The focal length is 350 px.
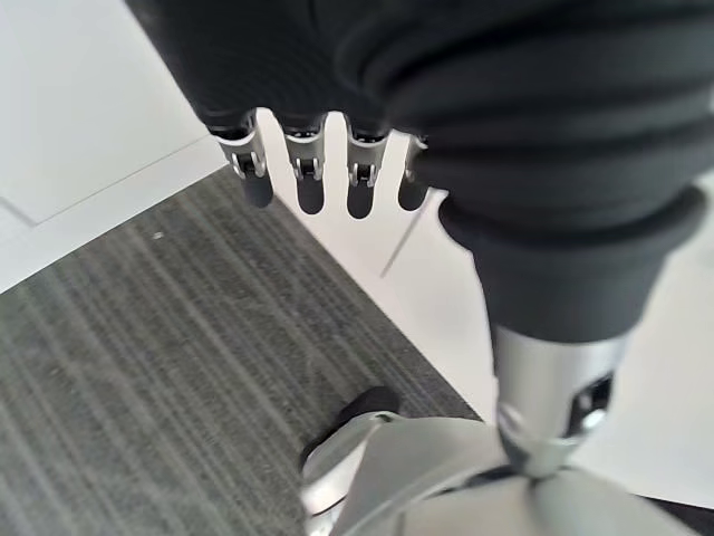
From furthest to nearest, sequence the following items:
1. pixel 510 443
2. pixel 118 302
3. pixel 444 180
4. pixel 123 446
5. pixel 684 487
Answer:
pixel 118 302 → pixel 123 446 → pixel 684 487 → pixel 510 443 → pixel 444 180

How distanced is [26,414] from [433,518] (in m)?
0.731

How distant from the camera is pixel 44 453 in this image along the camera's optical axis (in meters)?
0.542

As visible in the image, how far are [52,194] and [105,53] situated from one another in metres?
0.246

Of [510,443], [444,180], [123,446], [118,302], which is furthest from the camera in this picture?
[118,302]

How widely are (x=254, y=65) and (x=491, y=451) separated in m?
0.140

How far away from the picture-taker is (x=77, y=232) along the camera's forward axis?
640mm

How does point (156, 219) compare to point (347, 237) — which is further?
point (156, 219)

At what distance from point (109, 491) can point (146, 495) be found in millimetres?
56

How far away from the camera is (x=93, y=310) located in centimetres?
62.5

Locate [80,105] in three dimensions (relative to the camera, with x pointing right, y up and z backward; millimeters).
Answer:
(-399, 255, -488)

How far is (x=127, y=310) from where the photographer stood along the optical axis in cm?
63.1

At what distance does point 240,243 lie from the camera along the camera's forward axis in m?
0.702

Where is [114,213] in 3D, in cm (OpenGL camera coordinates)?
(-47.5, 14.0, -66.3)

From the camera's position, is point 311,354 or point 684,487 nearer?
point 684,487

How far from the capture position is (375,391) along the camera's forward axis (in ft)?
2.067

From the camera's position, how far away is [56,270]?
641 mm

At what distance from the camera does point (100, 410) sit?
57.2 centimetres

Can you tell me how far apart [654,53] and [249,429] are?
25.53 inches

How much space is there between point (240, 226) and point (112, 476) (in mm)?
475

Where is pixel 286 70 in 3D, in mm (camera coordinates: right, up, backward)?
(-16, 44, -71)

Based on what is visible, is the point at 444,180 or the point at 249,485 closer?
the point at 444,180

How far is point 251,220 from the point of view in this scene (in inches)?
28.52
